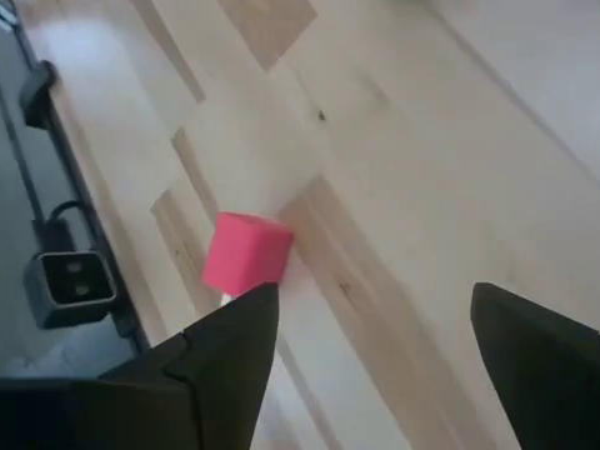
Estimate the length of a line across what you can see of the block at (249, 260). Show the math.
Real size ≈ 4.3 cm
Edge pixels: (208, 250), (284, 270)
Size in pixels = √((284 − 208)² + (270 − 250)²) = 79 px
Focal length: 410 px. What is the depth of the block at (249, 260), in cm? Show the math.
Depth = focal length × real size / size in pixels = 410 × 4.3 / 79 = 22.3 cm
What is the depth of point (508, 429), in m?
0.17
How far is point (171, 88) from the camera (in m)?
0.29
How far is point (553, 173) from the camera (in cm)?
16.7
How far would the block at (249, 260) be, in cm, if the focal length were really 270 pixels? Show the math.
Depth = focal length × real size / size in pixels = 270 × 4.3 / 79 = 14.7 cm
